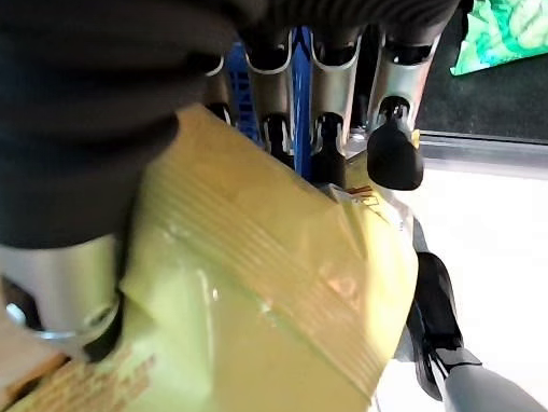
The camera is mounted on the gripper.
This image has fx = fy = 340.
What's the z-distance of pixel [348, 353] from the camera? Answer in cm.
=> ~8.8 centimetres.
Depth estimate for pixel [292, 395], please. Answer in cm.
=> ~8.3 centimetres.
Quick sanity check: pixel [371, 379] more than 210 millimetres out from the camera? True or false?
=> False.
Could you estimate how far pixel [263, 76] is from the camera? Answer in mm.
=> ~133 millimetres.
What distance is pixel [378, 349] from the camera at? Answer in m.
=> ~0.094 metres.
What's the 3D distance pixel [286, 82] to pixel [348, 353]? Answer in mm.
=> ~102 millimetres.
